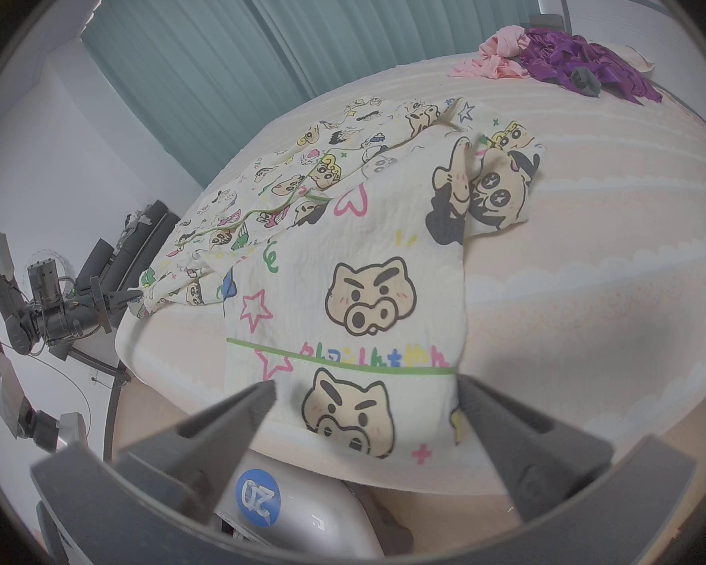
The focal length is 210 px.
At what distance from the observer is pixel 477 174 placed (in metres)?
0.10

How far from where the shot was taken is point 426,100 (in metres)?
0.27

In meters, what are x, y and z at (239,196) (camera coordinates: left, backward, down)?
(0.200, -0.322, -0.151)

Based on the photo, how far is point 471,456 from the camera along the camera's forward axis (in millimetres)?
58

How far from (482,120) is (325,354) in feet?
0.76

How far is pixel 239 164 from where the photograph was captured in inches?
23.52

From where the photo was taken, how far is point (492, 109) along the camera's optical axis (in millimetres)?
134

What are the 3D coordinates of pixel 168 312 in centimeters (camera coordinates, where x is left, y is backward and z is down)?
(24.5, -21.9, 4.1)

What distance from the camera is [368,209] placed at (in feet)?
0.34

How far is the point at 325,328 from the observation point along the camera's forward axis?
107mm

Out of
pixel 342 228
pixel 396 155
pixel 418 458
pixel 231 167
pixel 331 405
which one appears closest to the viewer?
pixel 418 458

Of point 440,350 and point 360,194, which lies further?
point 360,194

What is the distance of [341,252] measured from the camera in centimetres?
11.4

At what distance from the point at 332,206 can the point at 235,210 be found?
0.27 meters

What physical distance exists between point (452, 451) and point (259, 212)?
0.27m

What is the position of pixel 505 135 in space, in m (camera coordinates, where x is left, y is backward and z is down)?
(-0.124, -0.121, -0.120)

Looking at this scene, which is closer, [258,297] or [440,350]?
[440,350]

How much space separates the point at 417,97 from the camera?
29.9cm

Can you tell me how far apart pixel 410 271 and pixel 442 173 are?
52 mm

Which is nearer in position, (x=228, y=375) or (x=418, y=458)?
(x=418, y=458)

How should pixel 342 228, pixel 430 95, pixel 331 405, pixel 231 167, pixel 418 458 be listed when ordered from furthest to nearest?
pixel 231 167, pixel 430 95, pixel 342 228, pixel 331 405, pixel 418 458

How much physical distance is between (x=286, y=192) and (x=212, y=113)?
2.03 m

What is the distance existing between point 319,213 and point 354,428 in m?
0.11
